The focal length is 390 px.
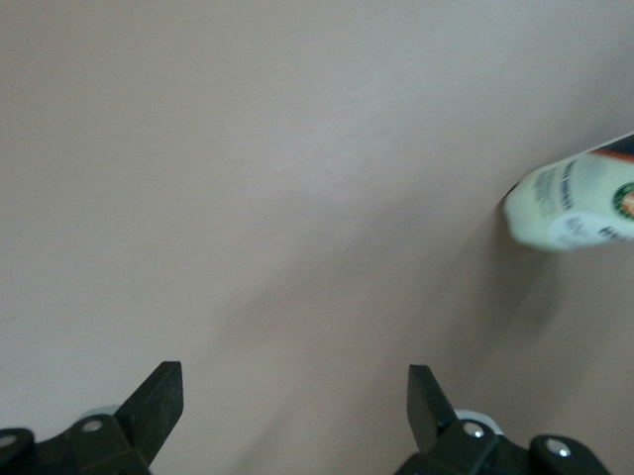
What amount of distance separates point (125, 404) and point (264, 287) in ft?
0.569

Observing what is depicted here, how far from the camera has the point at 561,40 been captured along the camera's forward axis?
1.313ft

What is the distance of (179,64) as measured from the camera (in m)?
0.297

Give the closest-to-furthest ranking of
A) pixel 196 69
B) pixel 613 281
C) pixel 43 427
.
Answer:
1. pixel 43 427
2. pixel 196 69
3. pixel 613 281

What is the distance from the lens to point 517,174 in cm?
36.1

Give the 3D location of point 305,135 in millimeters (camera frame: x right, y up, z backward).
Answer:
(-12, 87, -314)

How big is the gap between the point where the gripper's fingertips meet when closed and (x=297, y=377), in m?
0.127

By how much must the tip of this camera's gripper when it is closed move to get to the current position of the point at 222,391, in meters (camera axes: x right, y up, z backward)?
(-0.059, -0.044, -0.106)

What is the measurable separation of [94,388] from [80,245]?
0.096 metres

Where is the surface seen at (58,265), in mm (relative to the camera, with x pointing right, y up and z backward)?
(-176, -16, -257)

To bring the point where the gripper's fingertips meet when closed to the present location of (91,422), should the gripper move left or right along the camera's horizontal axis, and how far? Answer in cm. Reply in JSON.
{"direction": "left", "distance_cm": 5.2}

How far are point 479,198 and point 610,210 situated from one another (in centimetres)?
10.6

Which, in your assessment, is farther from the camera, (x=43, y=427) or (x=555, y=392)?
(x=555, y=392)

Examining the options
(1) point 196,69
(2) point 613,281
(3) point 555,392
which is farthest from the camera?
(2) point 613,281

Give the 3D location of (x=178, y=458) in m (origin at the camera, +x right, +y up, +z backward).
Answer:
(-0.096, -0.147, -0.258)

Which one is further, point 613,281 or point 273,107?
point 613,281

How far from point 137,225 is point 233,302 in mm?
88

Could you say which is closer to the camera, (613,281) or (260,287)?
(260,287)

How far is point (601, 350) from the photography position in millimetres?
356

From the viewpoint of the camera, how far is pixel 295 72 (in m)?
0.320

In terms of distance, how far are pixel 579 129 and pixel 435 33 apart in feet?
0.584

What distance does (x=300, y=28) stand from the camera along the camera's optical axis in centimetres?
32.8

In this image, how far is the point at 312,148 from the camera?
0.314 m

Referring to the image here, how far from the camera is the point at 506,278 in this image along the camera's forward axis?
0.342 meters

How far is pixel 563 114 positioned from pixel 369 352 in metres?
0.313

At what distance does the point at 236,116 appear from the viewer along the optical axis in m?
0.302

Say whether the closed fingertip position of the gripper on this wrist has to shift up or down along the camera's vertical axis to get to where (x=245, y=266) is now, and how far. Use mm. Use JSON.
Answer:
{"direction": "up", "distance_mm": 44}
